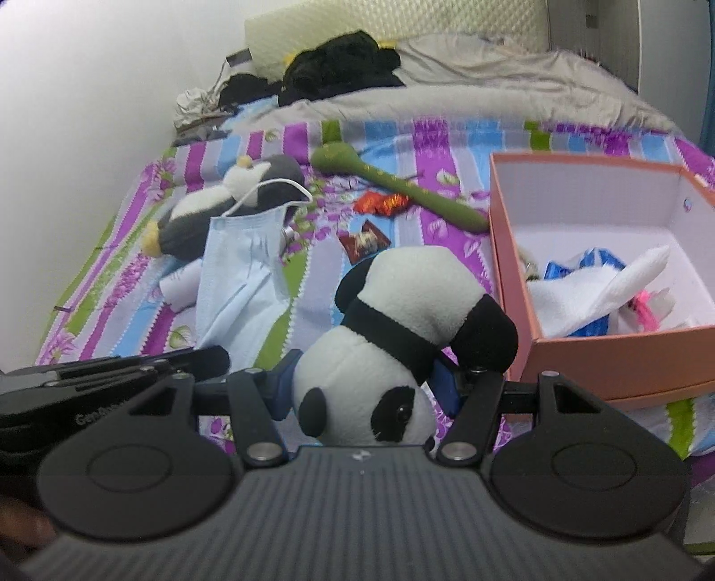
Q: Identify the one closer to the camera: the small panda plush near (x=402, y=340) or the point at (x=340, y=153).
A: the small panda plush near (x=402, y=340)
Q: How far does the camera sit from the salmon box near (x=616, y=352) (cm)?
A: 17.5 cm
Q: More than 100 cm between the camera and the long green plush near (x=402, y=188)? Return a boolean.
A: false
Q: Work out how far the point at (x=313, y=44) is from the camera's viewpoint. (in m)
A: 1.597 m
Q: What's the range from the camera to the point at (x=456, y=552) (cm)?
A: 3.3 cm
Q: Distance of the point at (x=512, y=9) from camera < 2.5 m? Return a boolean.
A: true
